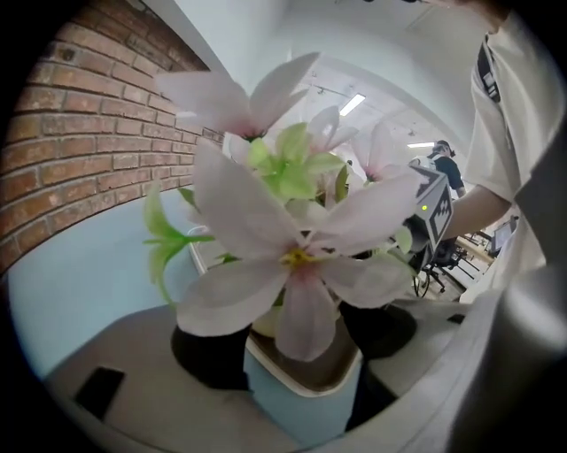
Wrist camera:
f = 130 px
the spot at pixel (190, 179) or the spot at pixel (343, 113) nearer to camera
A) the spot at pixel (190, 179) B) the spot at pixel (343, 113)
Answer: A) the spot at pixel (190, 179)
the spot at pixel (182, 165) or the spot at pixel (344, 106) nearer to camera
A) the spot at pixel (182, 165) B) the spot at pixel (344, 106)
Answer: A) the spot at pixel (182, 165)
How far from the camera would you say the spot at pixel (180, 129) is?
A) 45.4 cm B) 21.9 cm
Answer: A) 45.4 cm
